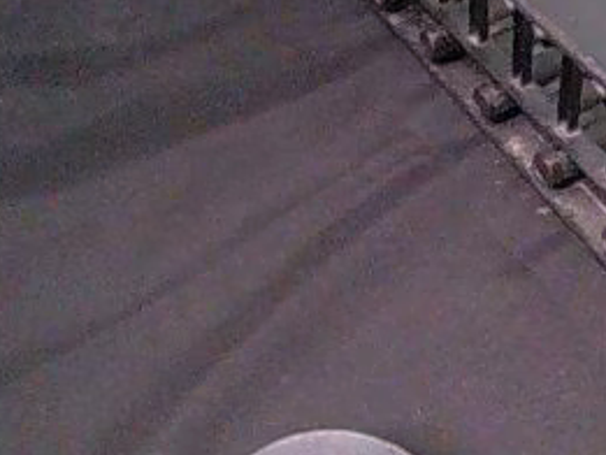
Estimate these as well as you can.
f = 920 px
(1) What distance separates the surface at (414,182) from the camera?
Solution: The surface at (414,182) sits about 0.276 m away.
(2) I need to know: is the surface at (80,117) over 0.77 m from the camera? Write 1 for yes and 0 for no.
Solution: 0
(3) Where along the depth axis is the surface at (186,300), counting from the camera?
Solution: 0.265 m.
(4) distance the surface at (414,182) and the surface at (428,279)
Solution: My estimate is 0.036 m.
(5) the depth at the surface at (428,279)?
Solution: Maybe 0.254 m.
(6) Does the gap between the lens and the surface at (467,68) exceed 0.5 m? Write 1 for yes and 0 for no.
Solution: 0
